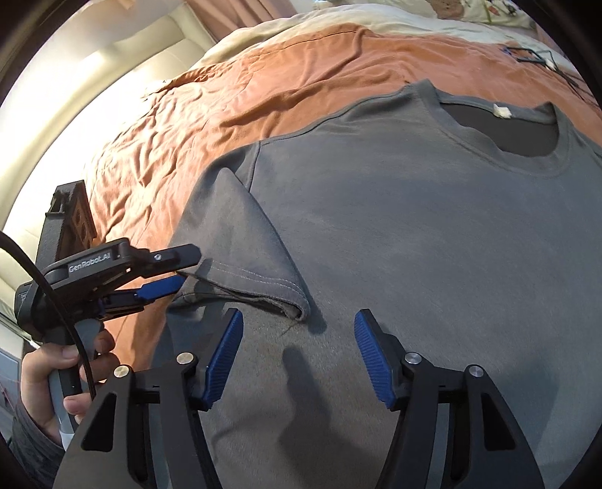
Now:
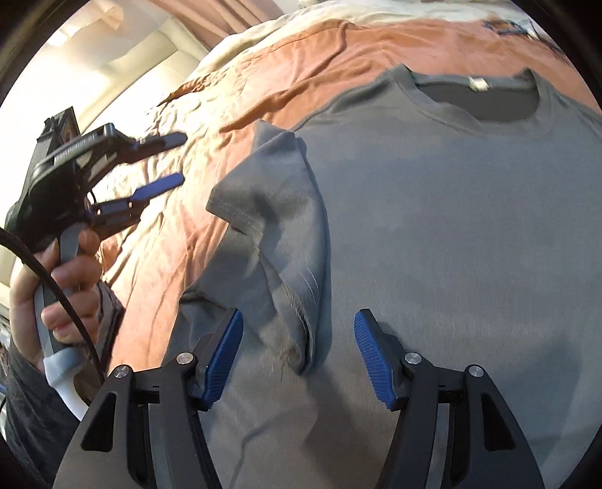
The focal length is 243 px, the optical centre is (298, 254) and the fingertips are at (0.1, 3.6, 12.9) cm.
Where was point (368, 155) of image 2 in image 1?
[383, 170]
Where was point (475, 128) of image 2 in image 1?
[497, 158]
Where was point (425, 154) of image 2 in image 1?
[445, 178]
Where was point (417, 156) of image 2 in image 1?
[435, 178]
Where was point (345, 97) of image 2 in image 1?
[362, 106]
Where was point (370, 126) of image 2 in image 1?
[388, 140]
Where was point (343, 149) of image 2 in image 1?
[356, 160]
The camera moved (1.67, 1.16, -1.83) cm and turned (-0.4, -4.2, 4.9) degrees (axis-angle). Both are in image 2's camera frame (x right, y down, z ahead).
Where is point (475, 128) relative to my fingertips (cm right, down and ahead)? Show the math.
Same point in image 1: (497, 158)
Lens distortion: too large to triangulate
Depth by eye ~ 13.7 cm
Right of the camera ~ 14.4 cm
Down from the camera ~ -10.3 cm
Offset = (right, down, depth) - fingertips = (14.4, -10.3, 13.7) - (0.1, 3.6, 12.9) = (14.3, -13.9, 0.8) cm
Between the fingers? no
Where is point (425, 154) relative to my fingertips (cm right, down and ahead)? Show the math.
Same point in image 1: (445, 178)
Lens distortion: too large to triangulate
Depth by eye ~ 15.5 cm
Right of the camera ~ 9.7 cm
Down from the camera ~ -7.7 cm
Offset = (right, down, depth) - fingertips = (9.7, -7.7, 15.5) - (0.1, 3.6, 12.9) = (9.6, -11.3, 2.6) cm
Between the fingers? no
